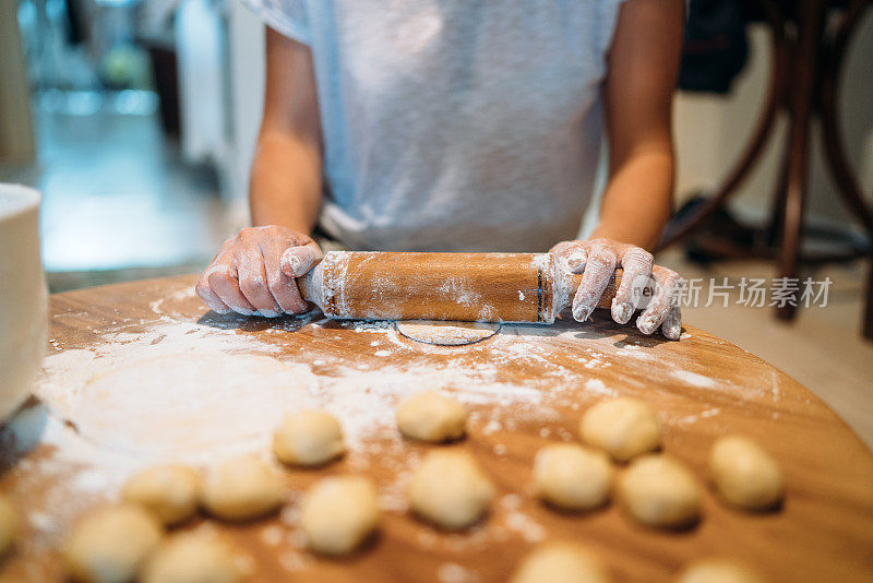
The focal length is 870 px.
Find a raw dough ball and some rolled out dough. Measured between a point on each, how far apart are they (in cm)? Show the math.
Raw dough ball: pixel (660, 491), depth ≈ 44.8 cm
Rolled out dough: pixel (446, 331), depth ≈ 65.0 cm
Difference in the image plane ≈ 13.1 cm
Depth difference = 65.0 - 44.8 = 20.2 cm
Total distance = sqrt(difference in the image plane^2 + depth difference^2) = sqrt(13.1^2 + 20.2^2) = 24.1 cm
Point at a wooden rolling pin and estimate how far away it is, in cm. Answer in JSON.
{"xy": [443, 286], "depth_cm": 65.0}
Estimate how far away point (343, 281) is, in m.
0.653
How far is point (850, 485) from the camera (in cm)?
47.6
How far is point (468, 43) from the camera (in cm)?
92.0
